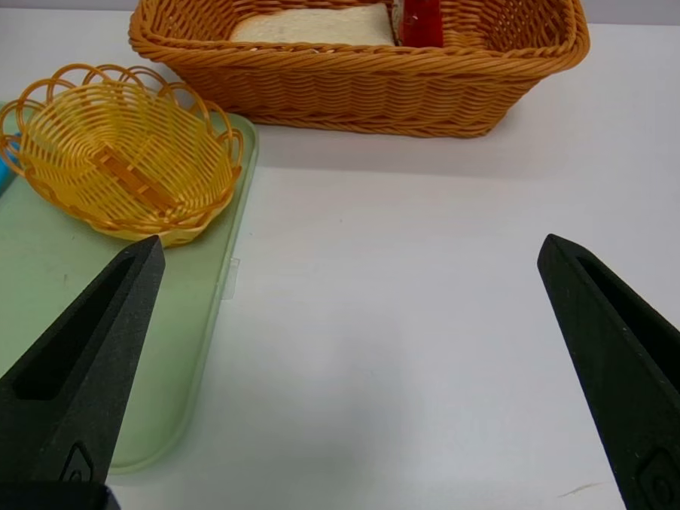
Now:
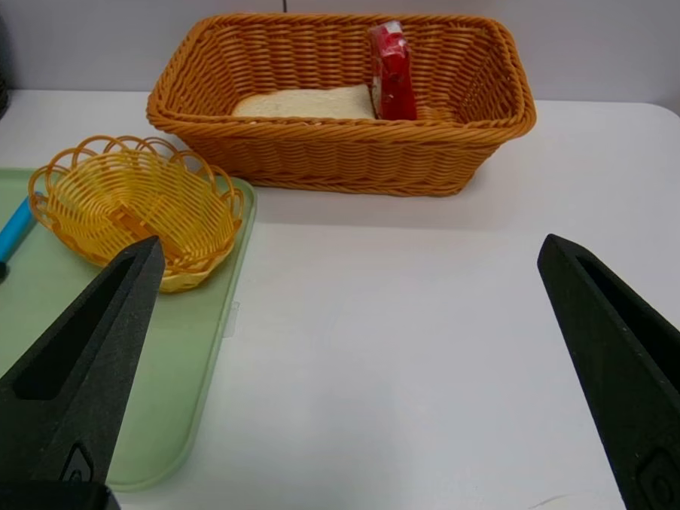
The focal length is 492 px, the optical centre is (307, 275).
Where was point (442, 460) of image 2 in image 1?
[464, 442]
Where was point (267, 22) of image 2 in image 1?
out of view
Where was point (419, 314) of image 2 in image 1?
[441, 275]
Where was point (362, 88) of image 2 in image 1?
[380, 8]
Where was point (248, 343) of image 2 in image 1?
[249, 307]
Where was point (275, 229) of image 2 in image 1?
[279, 174]
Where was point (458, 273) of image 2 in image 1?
[485, 227]
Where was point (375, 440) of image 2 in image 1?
[390, 418]
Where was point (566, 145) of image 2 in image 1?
[611, 77]
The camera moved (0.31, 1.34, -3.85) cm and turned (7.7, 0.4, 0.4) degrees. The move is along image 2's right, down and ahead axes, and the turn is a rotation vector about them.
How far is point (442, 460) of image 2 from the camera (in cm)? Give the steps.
Match in image 1: (464, 442)
Lens distortion: small
Without the rotation = (464, 442) rotated by (-7.7, -0.4, -0.4) degrees = (471, 518)
Disparity in y = 518 − 460 = 58 px
Pixels from centre = 518 − 275 = 243 px
Depth = (focal length × move down − pixels from centre × move ahead) / disparity = (492 × 1.34 − 243 × (-3.85)) / 58 = (659.28 − (-935.55)) / 58 = 1594.83 / 58 = 27.5 cm
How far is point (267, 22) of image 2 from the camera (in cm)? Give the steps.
Match in image 1: out of view, so can't triangulate
Estimated depth ≈ 47.0 cm
